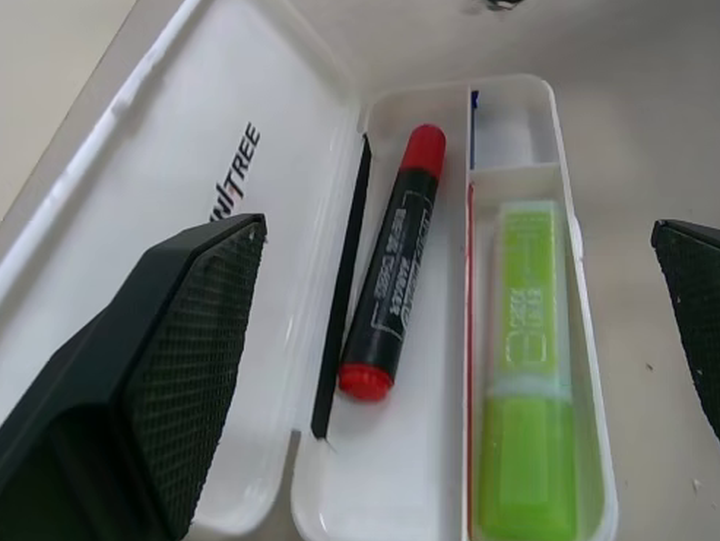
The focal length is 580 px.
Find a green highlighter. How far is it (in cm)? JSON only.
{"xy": [526, 500], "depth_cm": 14.6}
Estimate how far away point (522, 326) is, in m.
0.176
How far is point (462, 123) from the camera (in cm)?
26.4
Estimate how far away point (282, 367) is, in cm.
18.0
